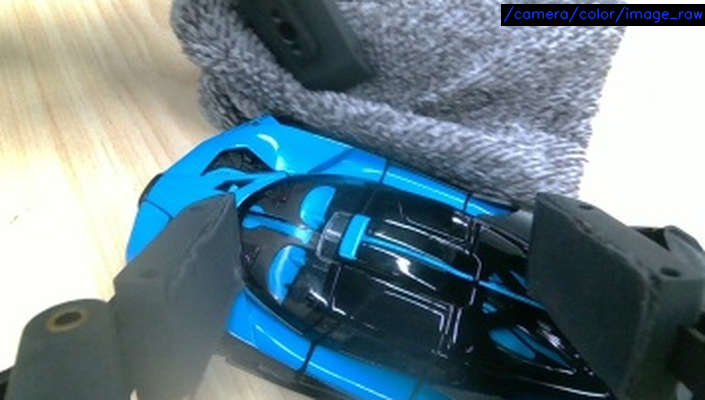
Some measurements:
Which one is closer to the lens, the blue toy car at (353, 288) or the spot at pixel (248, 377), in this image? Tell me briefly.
Pretty sure it's the blue toy car at (353, 288).
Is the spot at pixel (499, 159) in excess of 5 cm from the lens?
Yes
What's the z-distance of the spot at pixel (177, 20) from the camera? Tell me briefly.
It's 11.8 cm away.
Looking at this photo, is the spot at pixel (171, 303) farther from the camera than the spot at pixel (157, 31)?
No
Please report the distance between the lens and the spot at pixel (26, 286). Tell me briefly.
The depth is 12.2 cm.
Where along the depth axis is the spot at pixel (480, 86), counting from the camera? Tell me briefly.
12.3 cm, roughly.
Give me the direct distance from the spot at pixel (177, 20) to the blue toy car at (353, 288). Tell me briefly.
Roughly 8.9 cm.
